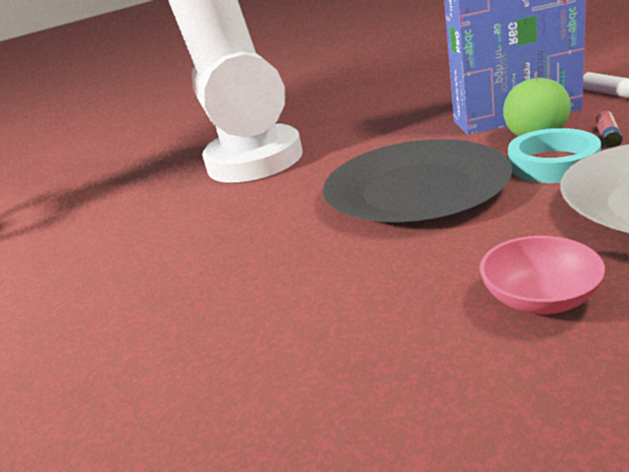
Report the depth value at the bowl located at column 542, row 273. Approximately 50.7 cm.
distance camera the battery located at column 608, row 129 The depth is 69.6 cm.
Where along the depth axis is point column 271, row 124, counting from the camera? I'd estimate 79.6 cm.
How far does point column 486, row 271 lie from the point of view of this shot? Somewhere near 49.5 cm.
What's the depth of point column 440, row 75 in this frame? That's 108.1 cm.
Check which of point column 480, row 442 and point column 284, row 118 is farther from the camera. The more distant is point column 284, row 118.
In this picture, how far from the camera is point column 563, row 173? Depth: 64.4 cm.
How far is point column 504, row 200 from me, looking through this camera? The camera is 63.9 cm from point column 504, row 200.
